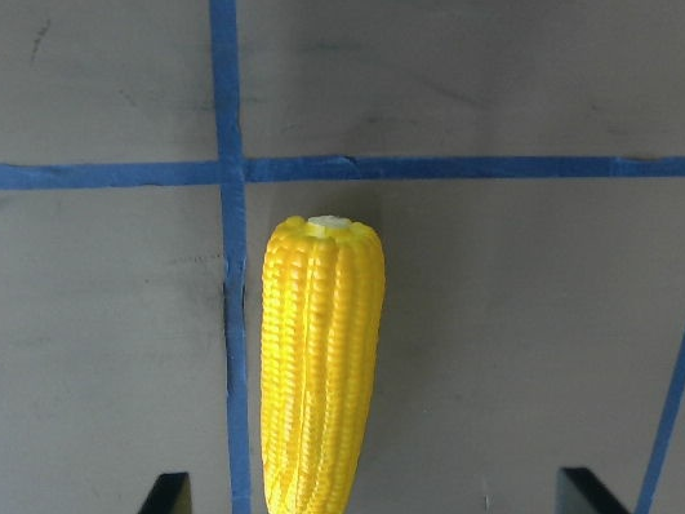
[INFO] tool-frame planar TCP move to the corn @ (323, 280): left 1.2 cm and up 4.6 cm
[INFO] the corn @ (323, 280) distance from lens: 22.7 cm
